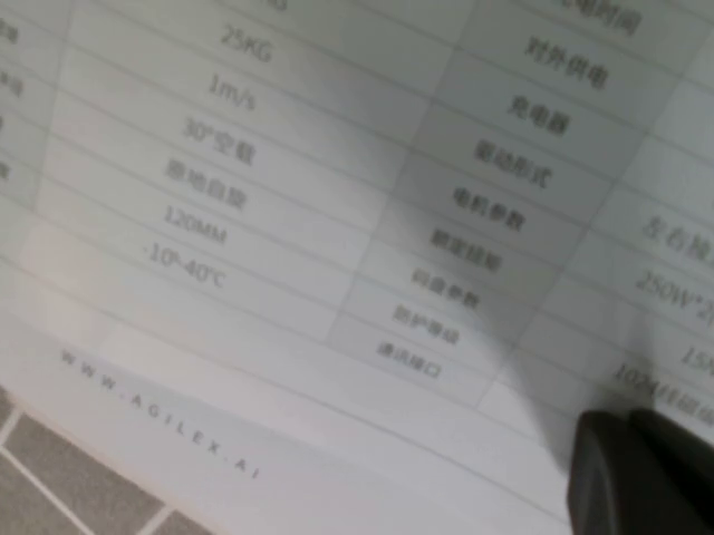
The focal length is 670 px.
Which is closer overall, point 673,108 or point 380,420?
point 673,108

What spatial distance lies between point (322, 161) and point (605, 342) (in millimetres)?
57

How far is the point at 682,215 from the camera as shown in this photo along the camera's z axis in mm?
105

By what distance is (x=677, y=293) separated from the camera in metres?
0.11

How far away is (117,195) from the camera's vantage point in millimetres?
128

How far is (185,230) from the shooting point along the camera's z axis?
0.415ft

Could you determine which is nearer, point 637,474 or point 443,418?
point 637,474

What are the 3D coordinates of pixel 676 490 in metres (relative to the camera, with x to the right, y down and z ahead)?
(0.043, 0.028, 0.091)

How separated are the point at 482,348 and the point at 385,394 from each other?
0.068ft

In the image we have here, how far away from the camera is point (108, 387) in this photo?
0.472ft

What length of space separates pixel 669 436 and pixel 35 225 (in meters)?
0.12

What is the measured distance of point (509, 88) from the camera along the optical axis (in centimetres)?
10.4

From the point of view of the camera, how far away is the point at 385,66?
0.353 ft

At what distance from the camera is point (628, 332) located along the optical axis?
11.3 cm

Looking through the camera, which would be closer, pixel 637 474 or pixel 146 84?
pixel 637 474

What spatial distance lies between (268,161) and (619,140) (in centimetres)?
5.7

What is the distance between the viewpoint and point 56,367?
0.478ft

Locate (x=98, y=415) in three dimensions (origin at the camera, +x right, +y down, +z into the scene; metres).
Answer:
(-0.055, 0.029, 0.147)

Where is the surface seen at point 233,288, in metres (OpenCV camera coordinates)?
(-0.023, 0.001, 0.128)

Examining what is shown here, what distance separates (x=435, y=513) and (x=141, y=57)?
0.10 m

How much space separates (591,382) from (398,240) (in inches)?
1.62
